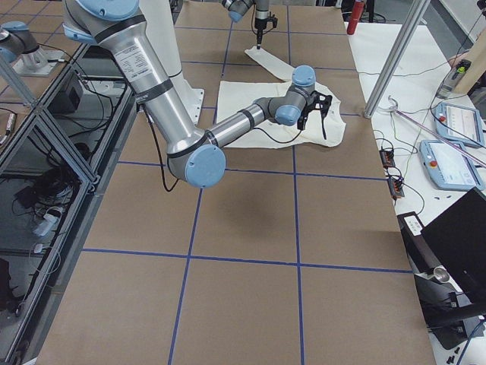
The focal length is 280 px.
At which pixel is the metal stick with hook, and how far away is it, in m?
(395, 109), 1.629 m
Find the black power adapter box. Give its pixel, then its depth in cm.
(411, 225), 113.9 cm
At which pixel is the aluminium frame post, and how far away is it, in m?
(416, 14), 1.017 m
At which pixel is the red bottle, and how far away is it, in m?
(357, 12), 1.979 m
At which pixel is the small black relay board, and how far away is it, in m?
(387, 157), 1.382 m
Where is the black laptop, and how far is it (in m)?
(446, 254), 0.934 m
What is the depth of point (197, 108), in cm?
145.7
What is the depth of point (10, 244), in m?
1.81
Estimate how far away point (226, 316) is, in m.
0.91
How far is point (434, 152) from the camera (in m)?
1.42
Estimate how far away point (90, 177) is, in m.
2.13
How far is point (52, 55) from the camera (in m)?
1.77
